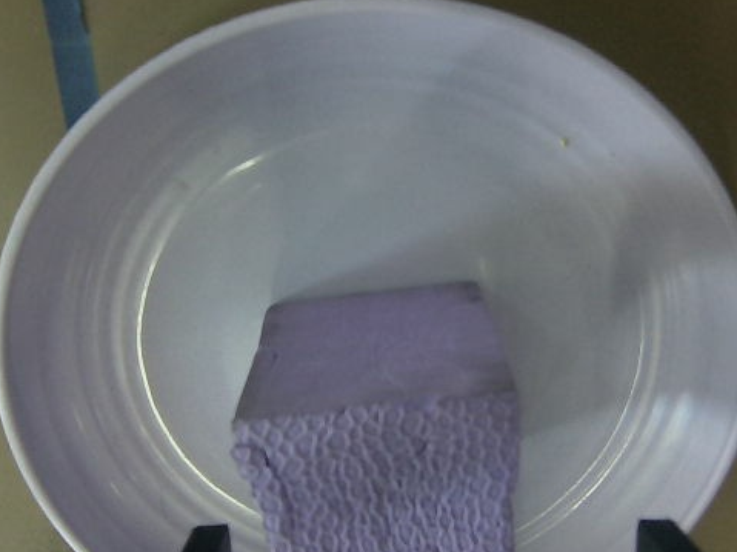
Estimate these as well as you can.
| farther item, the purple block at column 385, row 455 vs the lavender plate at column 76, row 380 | The lavender plate. |
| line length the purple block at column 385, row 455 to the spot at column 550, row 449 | 0.091 metres. |
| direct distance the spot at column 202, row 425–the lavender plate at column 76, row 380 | 0.039 metres. |
